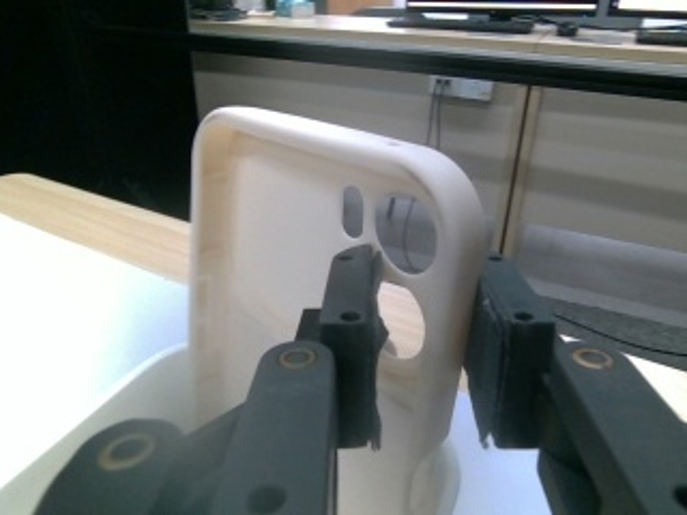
### Give me the range from the camera to pixel (170, 65).
Approx. 124 centimetres

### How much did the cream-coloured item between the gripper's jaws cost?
The photo doesn't show its price, so I can't tell.

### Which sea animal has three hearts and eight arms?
An octopus

### Can you tell if pixel (481, 162) is closer to the camera than the point at pixel (275, 234)?
No

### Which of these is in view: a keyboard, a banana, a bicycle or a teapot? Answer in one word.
Keyboard

### What is the depth value of pixel (136, 157)?
Approx. 149 centimetres

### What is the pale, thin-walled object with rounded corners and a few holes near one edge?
It is a phone case.

